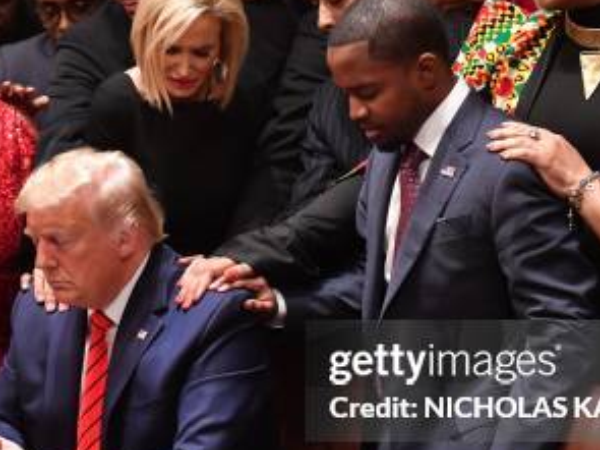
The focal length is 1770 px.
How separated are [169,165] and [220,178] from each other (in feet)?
0.33

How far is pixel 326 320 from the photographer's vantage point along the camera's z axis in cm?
301

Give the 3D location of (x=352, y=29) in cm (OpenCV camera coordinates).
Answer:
(8, -30, 274)

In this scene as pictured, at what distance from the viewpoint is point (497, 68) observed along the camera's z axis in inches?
115

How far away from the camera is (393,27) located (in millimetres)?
2714

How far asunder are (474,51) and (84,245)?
2.39ft

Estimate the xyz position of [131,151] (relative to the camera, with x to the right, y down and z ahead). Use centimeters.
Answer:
(-31, -14, 325)

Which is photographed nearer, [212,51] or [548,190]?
[548,190]

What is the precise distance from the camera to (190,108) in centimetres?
324

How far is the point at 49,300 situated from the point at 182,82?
0.52 metres

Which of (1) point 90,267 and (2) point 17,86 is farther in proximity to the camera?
(2) point 17,86

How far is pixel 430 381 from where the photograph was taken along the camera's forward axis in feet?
9.10

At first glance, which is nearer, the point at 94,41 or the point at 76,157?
the point at 76,157

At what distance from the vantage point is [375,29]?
272 cm

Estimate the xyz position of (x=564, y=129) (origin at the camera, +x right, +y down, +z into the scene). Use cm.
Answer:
(41, -15, 280)

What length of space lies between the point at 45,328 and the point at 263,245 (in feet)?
1.34

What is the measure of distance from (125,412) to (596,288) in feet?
2.52

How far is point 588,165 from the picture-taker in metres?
2.74

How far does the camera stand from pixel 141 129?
323 cm

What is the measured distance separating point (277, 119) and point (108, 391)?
76 centimetres

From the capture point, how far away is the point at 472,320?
2.71m
